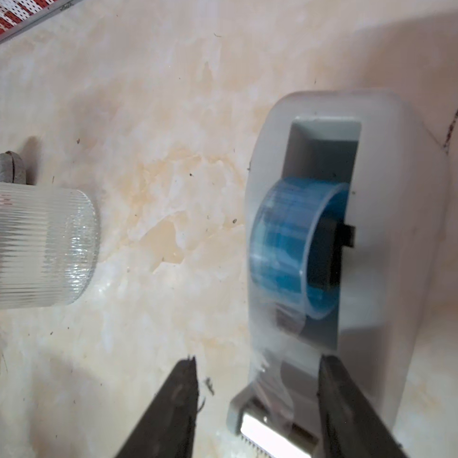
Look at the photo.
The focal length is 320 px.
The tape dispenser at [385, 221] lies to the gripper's right.
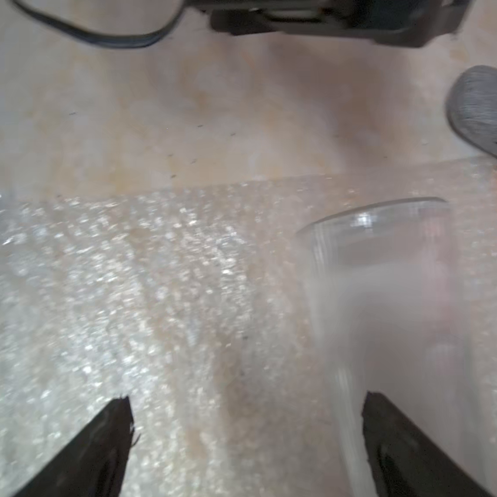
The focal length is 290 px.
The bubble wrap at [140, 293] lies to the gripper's left.
